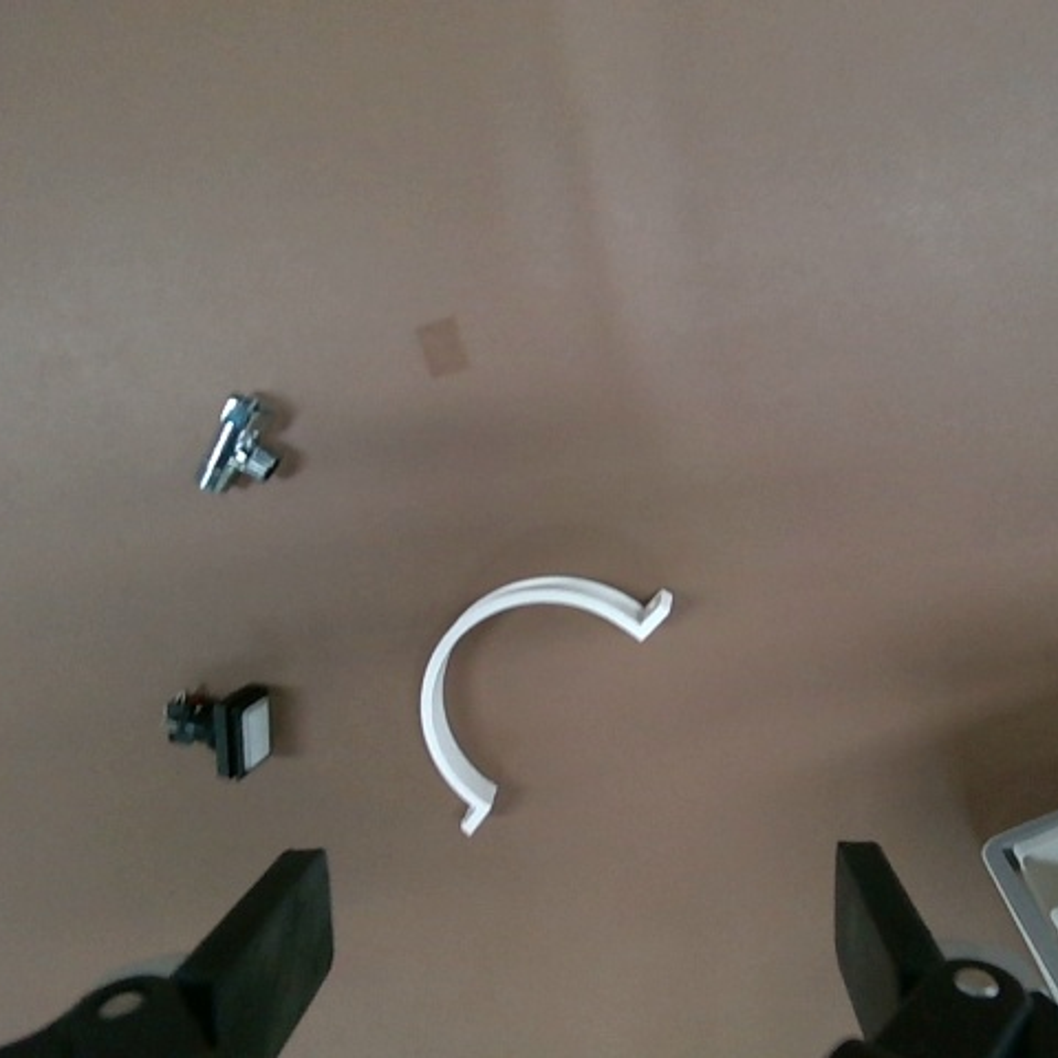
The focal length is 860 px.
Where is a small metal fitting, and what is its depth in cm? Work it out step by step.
Pixel: (239, 441)
Opposite edges: (214, 439), (279, 461)
Span in the image = sqrt((279 - 214)**2 + (461 - 439)**2) = 69 px
Real span ~ 3.7 cm
Distance = focal length * real span / span in the image = 860 * 3.7 / 69 = 46.1 cm
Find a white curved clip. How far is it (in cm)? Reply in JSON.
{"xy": [459, 635], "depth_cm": 50.7}
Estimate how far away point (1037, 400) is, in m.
0.474
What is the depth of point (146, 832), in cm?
56.4
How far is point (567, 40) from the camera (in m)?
0.435
